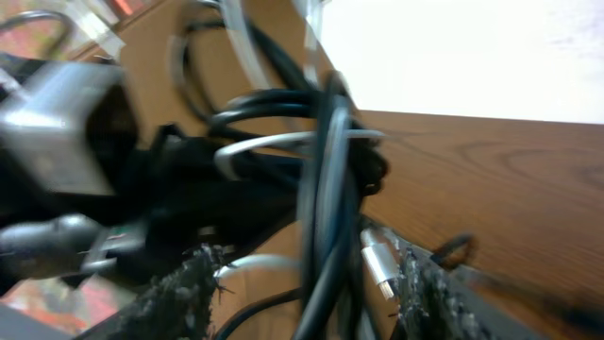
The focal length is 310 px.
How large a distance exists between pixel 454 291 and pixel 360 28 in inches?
31.36

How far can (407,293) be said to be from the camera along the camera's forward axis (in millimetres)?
75

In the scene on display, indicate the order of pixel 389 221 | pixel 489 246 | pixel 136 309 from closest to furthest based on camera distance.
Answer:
pixel 136 309 → pixel 489 246 → pixel 389 221

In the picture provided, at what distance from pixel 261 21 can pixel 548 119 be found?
746 millimetres

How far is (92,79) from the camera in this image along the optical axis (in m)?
0.12

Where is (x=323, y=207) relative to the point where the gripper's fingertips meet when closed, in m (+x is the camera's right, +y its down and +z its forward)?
(0.008, -0.022, 0.007)

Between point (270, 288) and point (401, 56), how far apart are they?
58.5cm

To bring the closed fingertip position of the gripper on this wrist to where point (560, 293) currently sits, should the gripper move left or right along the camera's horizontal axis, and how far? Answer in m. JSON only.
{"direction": "right", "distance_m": 0.275}

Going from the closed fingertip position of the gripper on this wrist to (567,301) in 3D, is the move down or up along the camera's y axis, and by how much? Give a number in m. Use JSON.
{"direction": "down", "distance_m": 0.101}

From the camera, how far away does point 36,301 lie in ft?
2.78

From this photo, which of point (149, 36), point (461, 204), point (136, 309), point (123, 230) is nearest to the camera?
point (136, 309)

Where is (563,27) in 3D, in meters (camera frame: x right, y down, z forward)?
(0.358, -0.190, 0.411)

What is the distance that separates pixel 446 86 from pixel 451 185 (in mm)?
244

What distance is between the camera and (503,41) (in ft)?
1.60

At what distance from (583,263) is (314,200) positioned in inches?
15.29

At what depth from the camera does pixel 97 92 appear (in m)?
0.12

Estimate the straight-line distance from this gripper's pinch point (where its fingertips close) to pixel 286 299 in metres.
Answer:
0.49

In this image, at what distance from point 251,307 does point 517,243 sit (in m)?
0.45

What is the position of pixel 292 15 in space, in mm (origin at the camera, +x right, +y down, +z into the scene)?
(-22, -463, 924)

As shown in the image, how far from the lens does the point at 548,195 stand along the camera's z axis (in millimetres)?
411

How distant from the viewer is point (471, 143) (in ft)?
1.93

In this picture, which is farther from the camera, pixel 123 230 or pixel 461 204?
pixel 461 204

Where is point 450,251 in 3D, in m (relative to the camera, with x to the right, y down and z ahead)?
(0.214, 0.117, 0.429)

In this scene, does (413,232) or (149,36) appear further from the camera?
(149,36)

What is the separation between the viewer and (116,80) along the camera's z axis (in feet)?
0.43

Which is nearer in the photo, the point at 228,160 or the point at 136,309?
the point at 136,309

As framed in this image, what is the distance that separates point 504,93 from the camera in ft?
1.80
